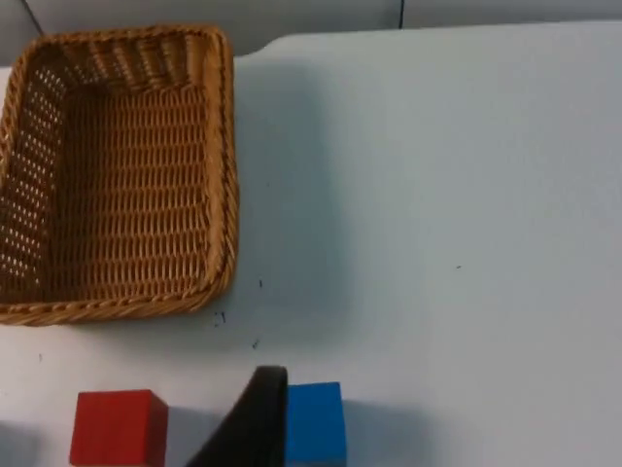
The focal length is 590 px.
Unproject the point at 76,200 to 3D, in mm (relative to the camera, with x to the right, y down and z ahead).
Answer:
(-211, -45, 539)

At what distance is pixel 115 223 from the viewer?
0.525 m

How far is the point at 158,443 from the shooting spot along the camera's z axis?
41.4cm

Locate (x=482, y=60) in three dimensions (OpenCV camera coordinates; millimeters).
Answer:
(174, -192, 604)

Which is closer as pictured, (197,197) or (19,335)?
(19,335)

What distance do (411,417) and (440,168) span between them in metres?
0.228

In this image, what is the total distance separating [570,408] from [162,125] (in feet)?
1.414

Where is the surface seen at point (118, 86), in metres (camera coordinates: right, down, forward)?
(-0.192, -0.165, 0.597)

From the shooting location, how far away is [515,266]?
48.9 centimetres

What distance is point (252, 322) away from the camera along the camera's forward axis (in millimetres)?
476

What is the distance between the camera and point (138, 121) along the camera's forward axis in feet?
1.911

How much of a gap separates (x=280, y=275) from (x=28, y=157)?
9.49 inches

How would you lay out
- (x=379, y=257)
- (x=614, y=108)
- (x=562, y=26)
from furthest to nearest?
(x=562, y=26) > (x=614, y=108) > (x=379, y=257)

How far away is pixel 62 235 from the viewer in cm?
52.2

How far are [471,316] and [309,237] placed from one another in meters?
0.149

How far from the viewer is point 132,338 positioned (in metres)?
0.474

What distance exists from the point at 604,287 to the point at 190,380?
334mm

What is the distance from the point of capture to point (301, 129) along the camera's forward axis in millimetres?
572

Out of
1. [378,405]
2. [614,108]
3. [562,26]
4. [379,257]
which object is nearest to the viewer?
[378,405]

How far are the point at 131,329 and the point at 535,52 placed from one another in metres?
0.473

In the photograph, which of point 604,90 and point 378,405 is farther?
point 604,90

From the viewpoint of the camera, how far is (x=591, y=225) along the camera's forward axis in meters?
0.503
